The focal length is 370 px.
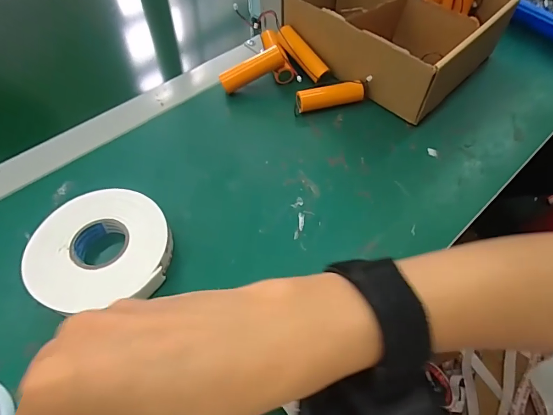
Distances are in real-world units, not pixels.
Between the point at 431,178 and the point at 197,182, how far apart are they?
8.88 inches

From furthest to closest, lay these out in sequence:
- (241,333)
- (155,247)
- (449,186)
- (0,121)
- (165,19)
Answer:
(0,121) → (165,19) → (449,186) → (155,247) → (241,333)

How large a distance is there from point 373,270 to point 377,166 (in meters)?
0.220

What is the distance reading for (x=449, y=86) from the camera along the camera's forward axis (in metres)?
0.390

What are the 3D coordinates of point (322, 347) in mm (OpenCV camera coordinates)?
(17, 52, 136)

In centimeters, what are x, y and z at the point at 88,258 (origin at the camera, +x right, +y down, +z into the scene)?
(-15.2, 4.2, 31.1)

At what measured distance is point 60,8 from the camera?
3.952ft

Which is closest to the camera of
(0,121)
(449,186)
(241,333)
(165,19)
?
(241,333)

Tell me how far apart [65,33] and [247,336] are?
1.442 meters

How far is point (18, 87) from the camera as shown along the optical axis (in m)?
1.172

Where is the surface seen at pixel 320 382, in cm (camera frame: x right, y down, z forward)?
(1.7, 6.5, 13.6)

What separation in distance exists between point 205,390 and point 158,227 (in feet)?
0.629

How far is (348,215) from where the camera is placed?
0.326 metres

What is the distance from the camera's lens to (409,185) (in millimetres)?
342

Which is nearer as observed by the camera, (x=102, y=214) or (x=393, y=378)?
(x=393, y=378)

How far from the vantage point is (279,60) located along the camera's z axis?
0.394m

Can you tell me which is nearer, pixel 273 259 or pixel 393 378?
pixel 393 378

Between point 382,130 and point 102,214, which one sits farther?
point 382,130

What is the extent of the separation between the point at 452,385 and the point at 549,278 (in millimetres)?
615

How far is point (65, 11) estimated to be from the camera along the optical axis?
122.4 cm

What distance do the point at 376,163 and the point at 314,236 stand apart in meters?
0.104

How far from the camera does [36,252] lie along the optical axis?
0.291 metres

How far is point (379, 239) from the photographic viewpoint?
0.312 m
